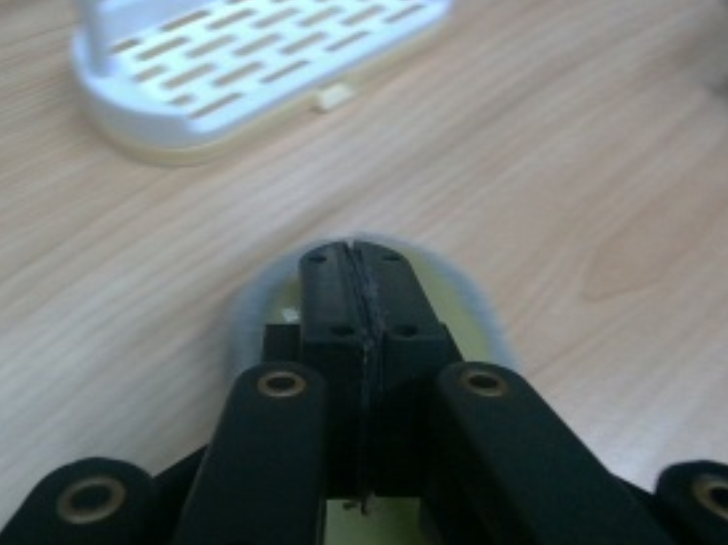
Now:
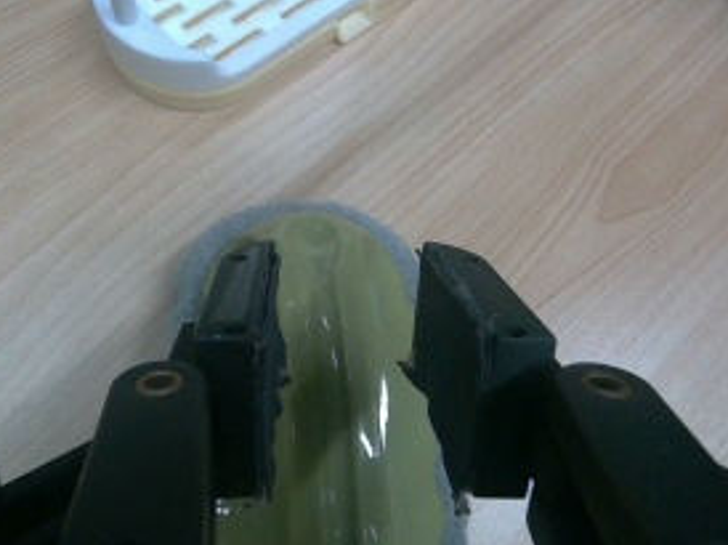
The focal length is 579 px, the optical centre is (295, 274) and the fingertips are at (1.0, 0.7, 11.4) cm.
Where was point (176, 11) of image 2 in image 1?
[157, 72]
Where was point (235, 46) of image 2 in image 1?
[213, 106]
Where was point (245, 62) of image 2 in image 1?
[222, 121]
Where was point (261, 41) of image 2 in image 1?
[240, 102]
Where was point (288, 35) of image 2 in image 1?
[266, 98]
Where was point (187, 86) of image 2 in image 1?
[161, 141]
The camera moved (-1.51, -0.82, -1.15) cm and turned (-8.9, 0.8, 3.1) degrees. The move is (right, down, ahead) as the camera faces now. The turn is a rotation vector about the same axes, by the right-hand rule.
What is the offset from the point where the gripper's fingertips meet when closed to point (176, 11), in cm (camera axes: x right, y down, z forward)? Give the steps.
Same point in image 1: (157, 72)
Lens distortion: small
Corrected for the turn = (157, 72) rotated by (8.9, -0.8, -3.1) degrees = (124, -28)
Shift in x = 124 - 176 = -52 px
Pixels from centre = 124 - 295 = -171 px
Depth = (focal length × move right - pixels from centre × move ahead) / shift = (579 × (-1.51) - (-171) × (-1.15)) / (-52) = (-874.29 - 196.65) / (-52) = -1070.94 / (-52) = 20.6 cm
Right of the camera = (x - centre x) × depth / focal length = (176 - 295) × 20.6 / 579 = -4.2 cm
Down from the camera = (y - centre y) × depth / focal length = (11 - 274) × 20.6 / 579 = -9.4 cm
From the fingertips = (right, down, depth) - fingertips = (-4.2, -9.4, 20.6) - (1.0, 0.7, 11.4) = (-5.2, -10.1, 9.2) cm
Between the fingers? no
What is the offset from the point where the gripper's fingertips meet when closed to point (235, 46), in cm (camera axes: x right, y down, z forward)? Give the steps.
Same point in image 1: (213, 106)
Lens distortion: small
Corrected for the turn = (213, 106) rotated by (8.9, -0.8, -3.1) degrees = (187, 8)
Shift in x = 187 - 235 = -48 px
Pixels from centre = 187 - 295 = -108 px
Depth = (focal length × move right - pixels from centre × move ahead) / shift = (579 × (-1.51) - (-108) × (-1.15)) / (-48) = (-874.29 - 124.2) / (-48) = -998.49 / (-48) = 20.8 cm
Right of the camera = (x - centre x) × depth / focal length = (235 - 295) × 20.8 / 579 = -2.2 cm
Down from the camera = (y - centre y) × depth / focal length = (46 - 274) × 20.8 / 579 = -8.2 cm
From the fingertips = (right, down, depth) - fingertips = (-2.2, -8.2, 20.8) - (1.0, 0.7, 11.4) = (-3.2, -8.9, 9.4) cm
Between the fingers? no
